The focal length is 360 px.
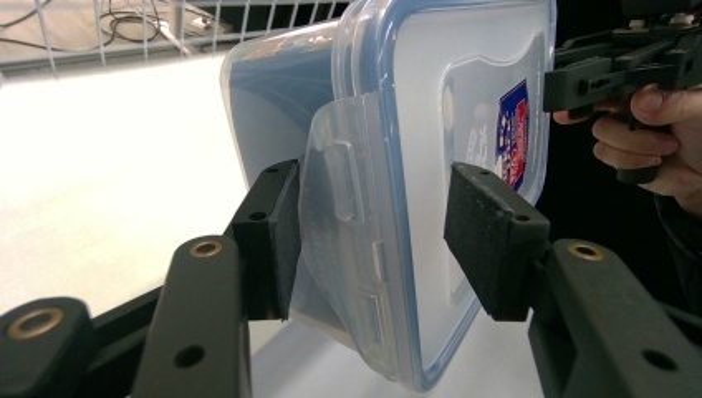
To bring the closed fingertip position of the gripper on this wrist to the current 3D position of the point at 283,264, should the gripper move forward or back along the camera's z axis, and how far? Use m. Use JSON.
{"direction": "back", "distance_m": 0.024}

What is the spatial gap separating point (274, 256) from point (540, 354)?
61 millimetres

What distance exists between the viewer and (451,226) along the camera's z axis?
0.382 ft

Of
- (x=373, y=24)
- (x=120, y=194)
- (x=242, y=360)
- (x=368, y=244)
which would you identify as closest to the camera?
(x=242, y=360)

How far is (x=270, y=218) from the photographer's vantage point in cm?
8.1

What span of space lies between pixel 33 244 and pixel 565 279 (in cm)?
40.8

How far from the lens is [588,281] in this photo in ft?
0.214

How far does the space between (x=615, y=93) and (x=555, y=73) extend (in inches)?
1.48

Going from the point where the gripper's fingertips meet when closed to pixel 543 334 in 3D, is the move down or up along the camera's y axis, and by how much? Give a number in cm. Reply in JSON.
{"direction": "down", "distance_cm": 2.6}

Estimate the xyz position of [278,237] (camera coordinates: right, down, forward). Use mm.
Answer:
(-17, 9, 84)

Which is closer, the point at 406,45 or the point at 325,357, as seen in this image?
the point at 406,45

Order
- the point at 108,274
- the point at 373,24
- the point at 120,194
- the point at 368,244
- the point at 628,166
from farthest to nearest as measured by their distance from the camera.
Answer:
the point at 120,194
the point at 108,274
the point at 628,166
the point at 368,244
the point at 373,24

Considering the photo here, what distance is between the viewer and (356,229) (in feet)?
0.374

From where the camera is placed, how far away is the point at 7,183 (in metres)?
0.348

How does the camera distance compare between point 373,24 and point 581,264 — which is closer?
point 581,264

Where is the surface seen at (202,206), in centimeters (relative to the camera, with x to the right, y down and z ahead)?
(-16.7, 0.8, 40.5)

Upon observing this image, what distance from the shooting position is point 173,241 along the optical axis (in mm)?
360

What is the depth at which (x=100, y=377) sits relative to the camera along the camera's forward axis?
60mm

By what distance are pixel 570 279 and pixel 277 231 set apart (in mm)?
60

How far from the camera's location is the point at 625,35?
229mm

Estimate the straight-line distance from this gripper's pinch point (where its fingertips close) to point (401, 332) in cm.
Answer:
4.7

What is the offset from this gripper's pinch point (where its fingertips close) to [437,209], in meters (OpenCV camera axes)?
(0.026, 0.002, 0.038)

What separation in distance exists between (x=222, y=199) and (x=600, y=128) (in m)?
0.371

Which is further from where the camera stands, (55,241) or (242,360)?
(55,241)

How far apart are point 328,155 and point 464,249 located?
0.048 metres

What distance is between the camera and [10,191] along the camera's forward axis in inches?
13.53

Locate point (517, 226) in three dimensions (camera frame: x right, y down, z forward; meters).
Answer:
(0.037, 0.006, 0.079)
